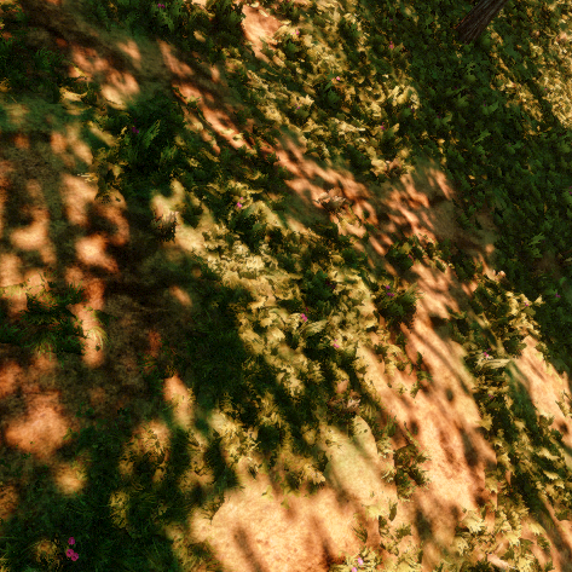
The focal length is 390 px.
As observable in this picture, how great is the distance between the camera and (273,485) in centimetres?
380

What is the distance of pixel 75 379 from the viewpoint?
338cm

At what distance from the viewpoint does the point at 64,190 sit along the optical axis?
4.27 meters

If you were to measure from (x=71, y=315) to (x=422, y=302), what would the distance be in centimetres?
505

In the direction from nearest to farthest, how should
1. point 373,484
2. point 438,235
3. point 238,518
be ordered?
point 238,518, point 373,484, point 438,235

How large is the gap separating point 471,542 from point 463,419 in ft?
4.89

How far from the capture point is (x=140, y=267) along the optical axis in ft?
14.0

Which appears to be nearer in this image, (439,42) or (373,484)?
(373,484)

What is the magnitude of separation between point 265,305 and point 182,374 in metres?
1.41

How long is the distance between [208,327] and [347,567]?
2.71 metres

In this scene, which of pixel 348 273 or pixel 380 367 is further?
pixel 348 273

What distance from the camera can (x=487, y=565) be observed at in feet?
14.5

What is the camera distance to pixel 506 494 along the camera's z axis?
5.13 meters

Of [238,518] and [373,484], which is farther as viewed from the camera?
[373,484]

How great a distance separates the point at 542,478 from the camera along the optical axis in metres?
5.54

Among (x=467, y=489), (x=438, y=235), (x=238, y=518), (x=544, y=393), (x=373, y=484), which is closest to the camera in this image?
(x=238, y=518)

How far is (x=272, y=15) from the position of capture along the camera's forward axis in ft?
27.1

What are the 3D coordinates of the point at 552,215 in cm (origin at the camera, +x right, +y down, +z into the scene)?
(668, -174, 1026)

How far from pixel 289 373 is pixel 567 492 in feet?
14.8

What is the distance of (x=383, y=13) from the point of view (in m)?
9.87

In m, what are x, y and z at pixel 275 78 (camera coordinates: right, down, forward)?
(-0.23, -3.89, 7.46)

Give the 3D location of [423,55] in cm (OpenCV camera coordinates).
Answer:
(342, -576, 1018)

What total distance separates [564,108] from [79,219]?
1425 cm
